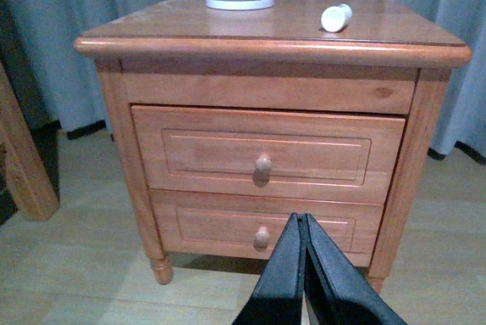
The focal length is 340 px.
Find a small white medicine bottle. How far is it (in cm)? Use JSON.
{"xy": [335, 16], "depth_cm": 42.6}
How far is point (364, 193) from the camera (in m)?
0.519
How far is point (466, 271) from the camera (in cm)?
72.6
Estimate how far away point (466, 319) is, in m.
0.631
